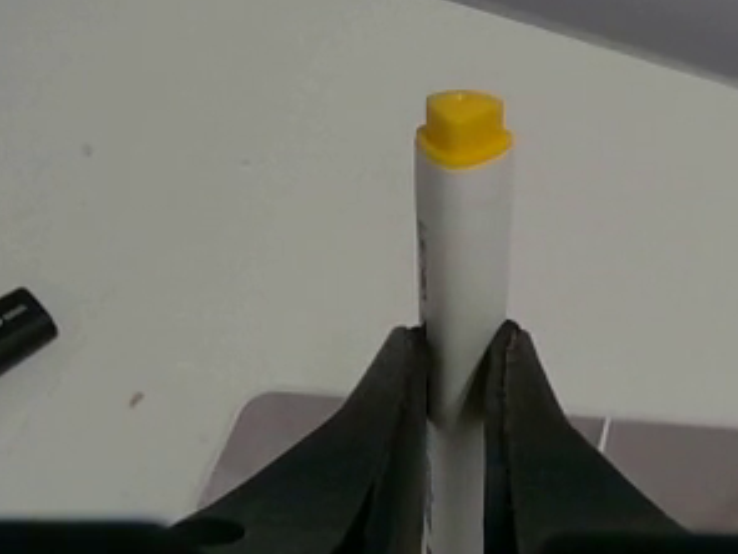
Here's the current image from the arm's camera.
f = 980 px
Which has more distance from the camera: the point at <502, 507> or the point at <377, 218>?
The point at <377, 218>

Can you tell how far the point at <317, 552> is from the camera?
Roughly 70 mm

Estimate depth: the point at <519, 318>.
Roughly 385 mm

